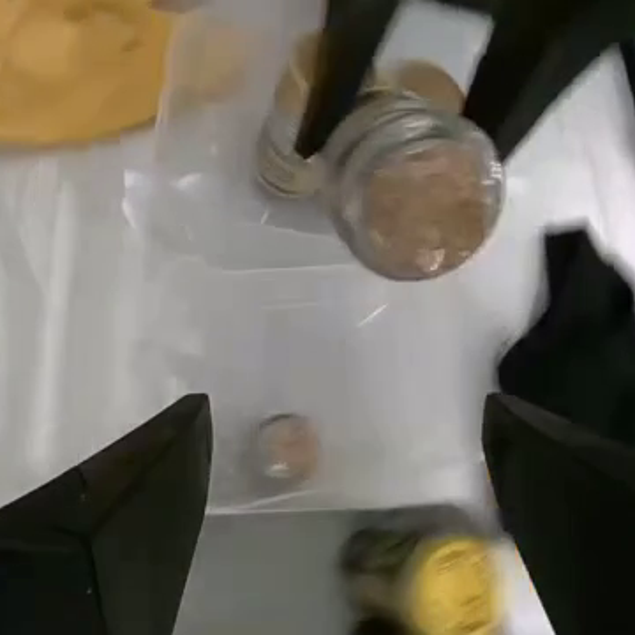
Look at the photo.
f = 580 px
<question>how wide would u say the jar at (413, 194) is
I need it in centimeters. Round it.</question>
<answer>4</answer>
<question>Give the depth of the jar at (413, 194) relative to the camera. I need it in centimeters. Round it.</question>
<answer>12</answer>
